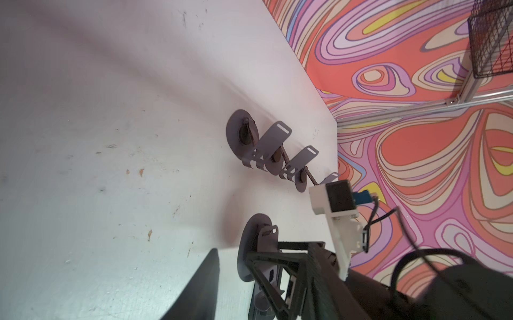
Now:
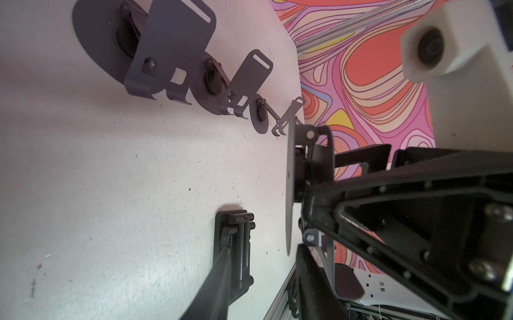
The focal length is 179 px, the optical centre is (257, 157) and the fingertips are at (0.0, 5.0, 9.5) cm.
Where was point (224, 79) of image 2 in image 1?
[285, 156]
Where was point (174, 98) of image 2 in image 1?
[259, 167]
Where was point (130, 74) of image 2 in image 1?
[246, 155]
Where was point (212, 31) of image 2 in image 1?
[288, 136]
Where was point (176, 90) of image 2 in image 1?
[260, 162]
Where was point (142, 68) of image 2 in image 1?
[252, 153]
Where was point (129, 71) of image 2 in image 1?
[246, 154]
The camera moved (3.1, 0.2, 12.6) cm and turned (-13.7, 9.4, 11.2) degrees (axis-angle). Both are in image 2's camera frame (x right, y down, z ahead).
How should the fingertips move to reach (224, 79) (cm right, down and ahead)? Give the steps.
Match in image 1: (285, 156)
Lens distortion: small, but non-square pixels can throw off triangulation
Depth ≈ 25.5 cm
Right of the camera ≈ -4.7 cm
Down from the camera ≈ -10.4 cm
From the fingertips = (right, down, depth) - fingertips = (-4.7, -10.4, 25.5) - (0.0, 5.0, 9.5) = (-4.7, -15.4, 16.0) cm
Is that point where the fingertips would close? no
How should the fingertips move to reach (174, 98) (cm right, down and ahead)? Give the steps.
Match in image 1: (259, 167)
Lens distortion: small
Without the rotation = (259, 167) rotated by (13.7, -9.4, -11.2) degrees = (227, 126)
Shift in x = 227 - 174 = 53 px
Pixels from centre = 227 - 257 = -30 px
Depth = (focal length · move right - pixels from centre · move ahead) / shift = (179 · 3.1 - (-30) · 12.6) / 53 = (554.9 - (-378)) / 53 = 932.9 / 53 = 17.6 cm
Right of the camera ≈ -8.1 cm
Down from the camera ≈ -5.4 cm
From the fingertips = (right, down, depth) - fingertips = (-8.1, -5.4, 17.6) - (0.0, 5.0, 9.5) = (-8.1, -10.4, 8.1) cm
Is that point where the fingertips would close? no
